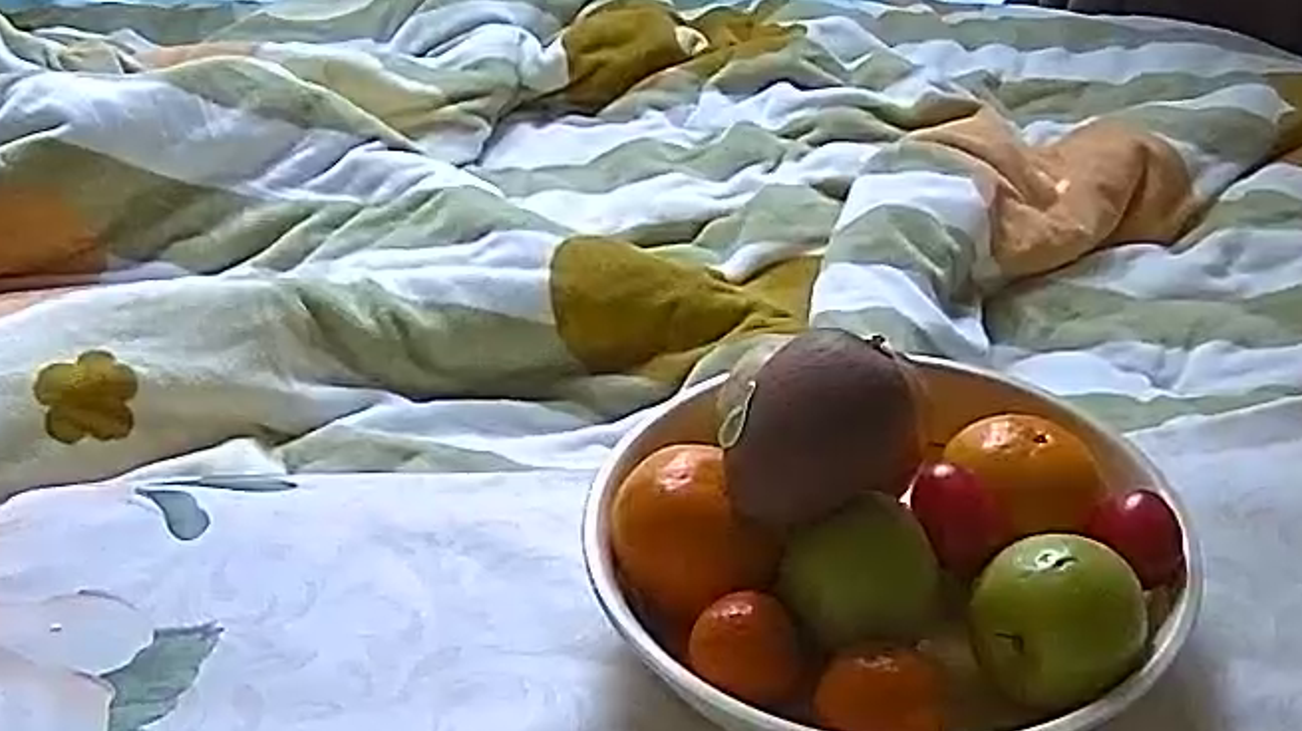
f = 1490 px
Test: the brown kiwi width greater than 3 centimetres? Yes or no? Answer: yes
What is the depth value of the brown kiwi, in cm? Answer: around 42.4 centimetres
